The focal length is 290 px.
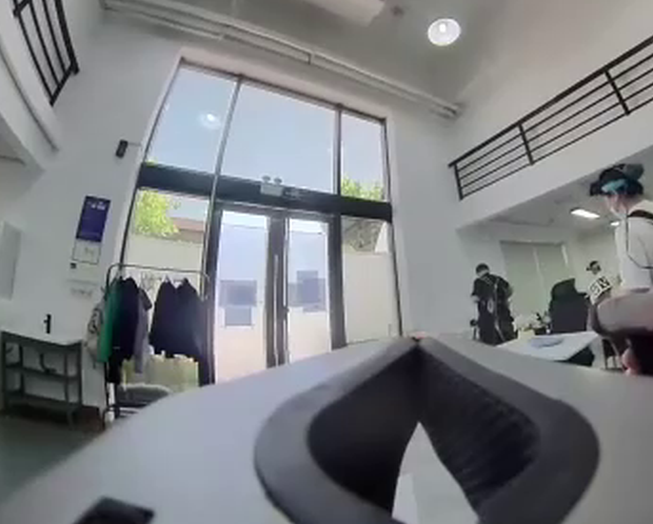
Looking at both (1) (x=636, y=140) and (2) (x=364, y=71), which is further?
(2) (x=364, y=71)

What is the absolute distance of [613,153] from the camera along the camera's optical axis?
182.3 centimetres

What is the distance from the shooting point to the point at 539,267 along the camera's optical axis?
4.829 metres

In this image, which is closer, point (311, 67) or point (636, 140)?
point (636, 140)

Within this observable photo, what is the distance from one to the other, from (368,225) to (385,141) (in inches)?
54.72

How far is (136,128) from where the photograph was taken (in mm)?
2644

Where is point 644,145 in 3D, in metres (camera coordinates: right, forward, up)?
(2.954, 1.506, 0.952)

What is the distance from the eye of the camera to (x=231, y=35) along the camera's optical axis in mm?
2892

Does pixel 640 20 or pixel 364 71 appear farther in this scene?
pixel 364 71

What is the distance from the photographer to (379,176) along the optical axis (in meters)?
3.996

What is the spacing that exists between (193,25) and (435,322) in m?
4.821

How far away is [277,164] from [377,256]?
5.733 ft

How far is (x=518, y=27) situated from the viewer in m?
2.659

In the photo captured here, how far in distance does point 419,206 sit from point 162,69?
3.768 m

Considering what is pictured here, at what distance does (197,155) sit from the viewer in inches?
123.56

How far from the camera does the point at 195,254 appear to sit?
10.022ft

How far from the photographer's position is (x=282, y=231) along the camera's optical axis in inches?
134.45

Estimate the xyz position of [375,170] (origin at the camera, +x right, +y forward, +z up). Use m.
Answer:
(0.694, 3.992, 1.324)

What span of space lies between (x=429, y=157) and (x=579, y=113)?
232.9cm

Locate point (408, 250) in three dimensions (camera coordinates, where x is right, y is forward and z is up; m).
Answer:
(1.069, 3.706, 0.131)

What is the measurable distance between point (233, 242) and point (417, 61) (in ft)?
13.697
